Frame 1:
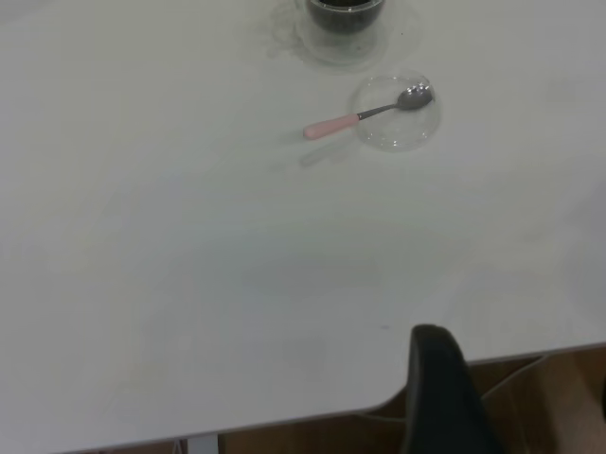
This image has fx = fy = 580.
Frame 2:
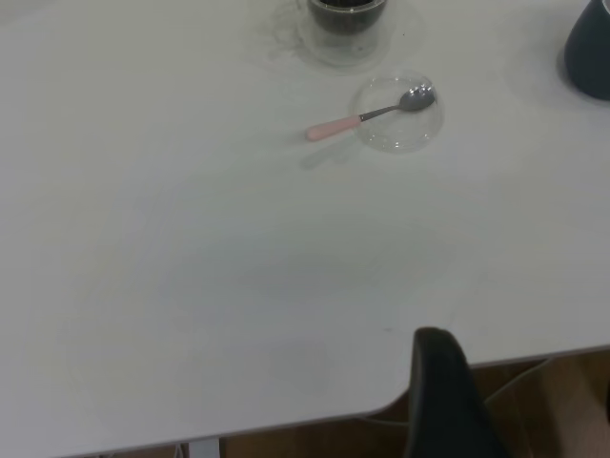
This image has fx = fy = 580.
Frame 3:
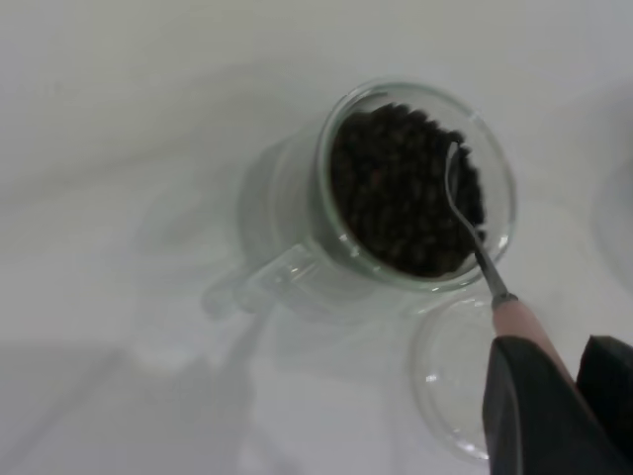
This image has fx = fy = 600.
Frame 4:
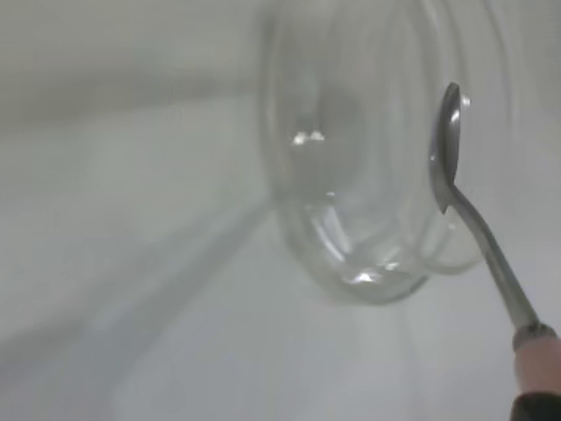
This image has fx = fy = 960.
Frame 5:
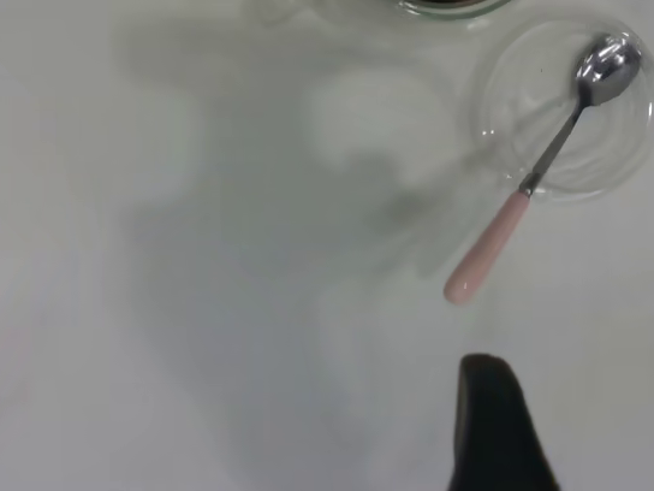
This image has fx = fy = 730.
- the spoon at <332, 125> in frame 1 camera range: 0.52 m.
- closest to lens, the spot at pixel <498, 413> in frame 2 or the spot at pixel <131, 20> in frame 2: The spot at pixel <131, 20> in frame 2.
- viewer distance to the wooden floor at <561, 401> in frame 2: 1.34 m.
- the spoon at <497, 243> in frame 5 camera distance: 0.35 m.
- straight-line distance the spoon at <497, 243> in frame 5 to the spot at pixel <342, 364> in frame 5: 0.10 m.
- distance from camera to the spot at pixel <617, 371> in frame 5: 0.38 m.
